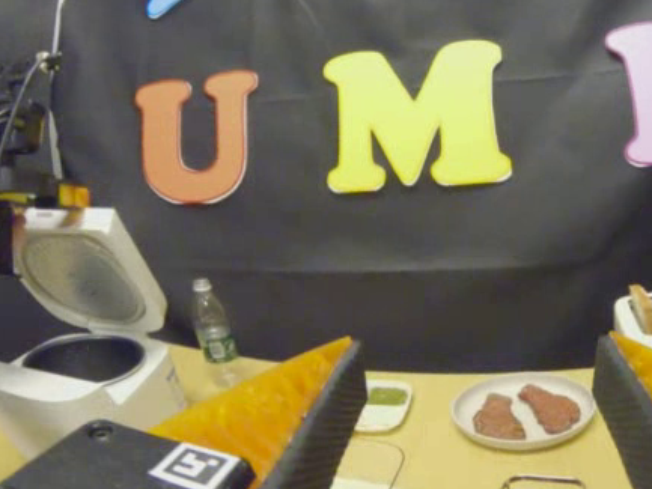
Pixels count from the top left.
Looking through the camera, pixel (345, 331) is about 98.5 centimeters away.
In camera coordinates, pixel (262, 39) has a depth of 92.3 centimeters.
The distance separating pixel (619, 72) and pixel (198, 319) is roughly 91.8 centimeters.
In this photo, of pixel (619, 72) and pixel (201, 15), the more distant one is pixel (201, 15).
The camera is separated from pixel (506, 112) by 81.3 centimeters.
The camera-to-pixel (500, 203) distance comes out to 84.3 centimeters.
